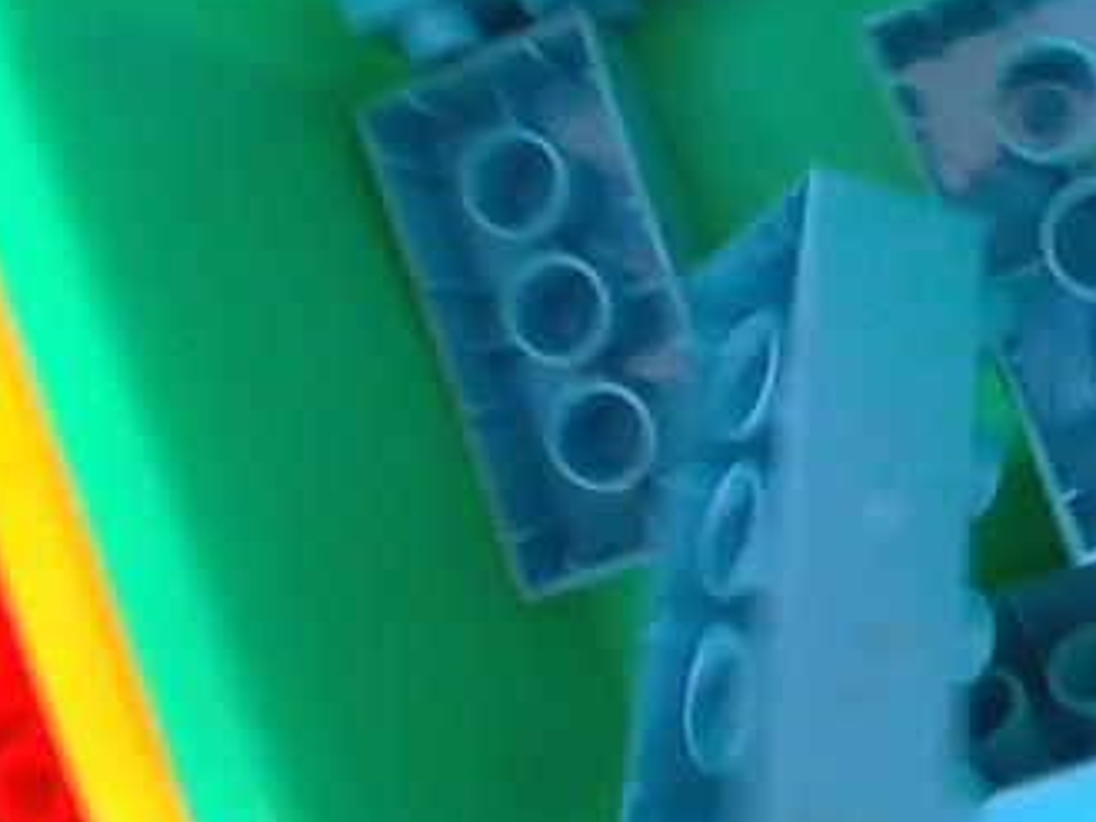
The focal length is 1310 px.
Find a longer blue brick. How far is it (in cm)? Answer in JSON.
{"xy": [807, 650], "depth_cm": 11.6}
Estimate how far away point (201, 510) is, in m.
0.11
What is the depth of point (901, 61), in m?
0.15
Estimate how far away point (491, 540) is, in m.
0.16
